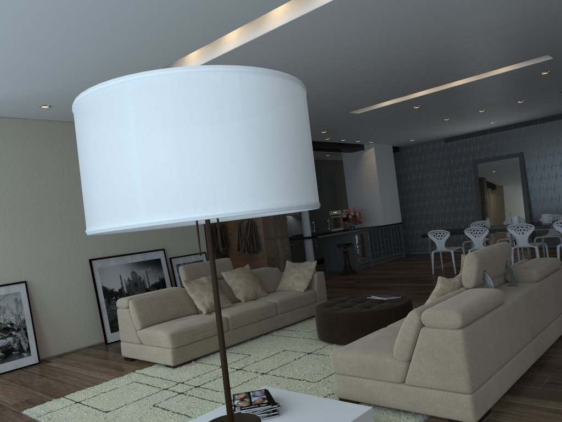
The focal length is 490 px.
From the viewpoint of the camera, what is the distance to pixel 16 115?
19.4ft

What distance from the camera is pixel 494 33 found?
5.02 meters

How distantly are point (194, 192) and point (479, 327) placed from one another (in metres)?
2.42

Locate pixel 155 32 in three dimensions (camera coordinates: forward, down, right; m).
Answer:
(3.99, -1.47, -1.03)

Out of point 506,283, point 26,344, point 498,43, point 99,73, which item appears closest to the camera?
point 506,283

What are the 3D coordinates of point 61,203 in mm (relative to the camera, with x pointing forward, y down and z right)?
(6335, -104, -2854)

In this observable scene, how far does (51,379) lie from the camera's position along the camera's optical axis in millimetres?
4994

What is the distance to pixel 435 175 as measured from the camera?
1310 cm

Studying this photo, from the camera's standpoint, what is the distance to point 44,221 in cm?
615

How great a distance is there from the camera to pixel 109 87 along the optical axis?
120cm

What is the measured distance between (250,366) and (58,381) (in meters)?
2.01

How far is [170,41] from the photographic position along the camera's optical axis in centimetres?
422

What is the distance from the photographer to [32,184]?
20.0 ft

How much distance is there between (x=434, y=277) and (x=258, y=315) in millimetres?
4391

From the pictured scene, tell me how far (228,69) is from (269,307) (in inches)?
192

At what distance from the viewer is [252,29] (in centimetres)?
440

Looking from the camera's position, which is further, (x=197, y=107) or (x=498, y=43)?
(x=498, y=43)

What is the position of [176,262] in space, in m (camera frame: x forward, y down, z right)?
(7.51, 0.80, -1.61)

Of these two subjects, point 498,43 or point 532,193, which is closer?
point 498,43

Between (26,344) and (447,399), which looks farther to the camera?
(26,344)

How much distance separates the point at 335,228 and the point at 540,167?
5631 millimetres

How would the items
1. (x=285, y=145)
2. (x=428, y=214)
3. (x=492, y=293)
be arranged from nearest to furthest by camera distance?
(x=285, y=145) < (x=492, y=293) < (x=428, y=214)

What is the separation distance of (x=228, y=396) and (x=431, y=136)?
11.6m
